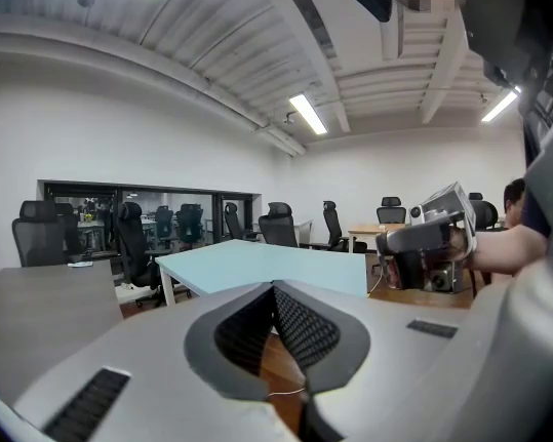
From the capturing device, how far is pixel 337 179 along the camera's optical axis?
312.7cm

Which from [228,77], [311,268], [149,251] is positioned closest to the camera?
[311,268]

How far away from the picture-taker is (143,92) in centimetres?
116.0

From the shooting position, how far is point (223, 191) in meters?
2.58

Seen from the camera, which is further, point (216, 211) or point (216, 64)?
point (216, 211)

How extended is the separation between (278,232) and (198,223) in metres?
1.68

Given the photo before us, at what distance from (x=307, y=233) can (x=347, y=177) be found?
149.5 cm

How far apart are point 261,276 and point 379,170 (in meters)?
3.08

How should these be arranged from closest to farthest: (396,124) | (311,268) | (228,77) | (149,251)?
(311,268) → (149,251) → (228,77) → (396,124)

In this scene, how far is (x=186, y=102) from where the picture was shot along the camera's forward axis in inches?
66.80

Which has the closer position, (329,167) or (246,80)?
(246,80)

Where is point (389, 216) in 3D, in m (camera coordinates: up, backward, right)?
(0.028, -2.239, 1.849)

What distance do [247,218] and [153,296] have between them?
8.116 ft

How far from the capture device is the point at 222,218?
9.557 feet

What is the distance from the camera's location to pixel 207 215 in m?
2.70

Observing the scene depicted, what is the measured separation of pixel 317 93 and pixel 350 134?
1254mm

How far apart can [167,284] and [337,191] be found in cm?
321.6

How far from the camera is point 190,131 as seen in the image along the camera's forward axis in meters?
1.88

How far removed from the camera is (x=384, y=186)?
2.64 meters

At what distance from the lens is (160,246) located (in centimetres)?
198.3

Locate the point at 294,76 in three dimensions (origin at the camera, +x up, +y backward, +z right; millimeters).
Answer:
(2019, -1621, 284)

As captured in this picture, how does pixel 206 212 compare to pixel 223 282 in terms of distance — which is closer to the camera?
pixel 223 282

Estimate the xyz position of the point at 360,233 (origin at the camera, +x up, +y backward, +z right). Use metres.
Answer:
(-0.193, -2.070, 1.193)
